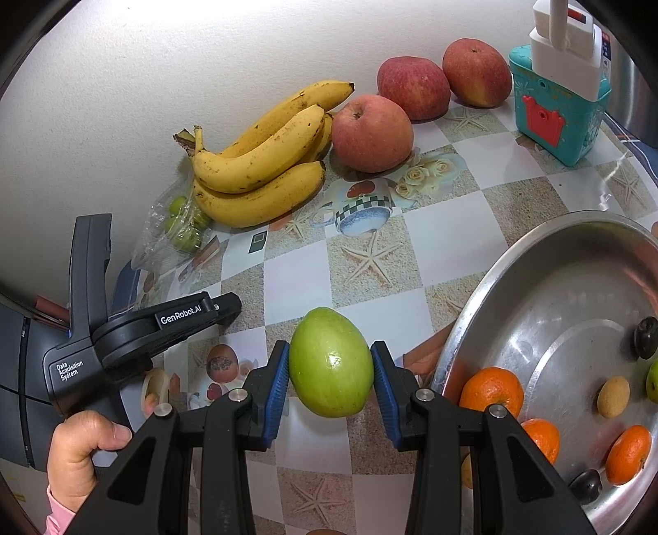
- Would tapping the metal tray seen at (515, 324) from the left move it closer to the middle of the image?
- no
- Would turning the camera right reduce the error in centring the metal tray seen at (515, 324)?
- yes
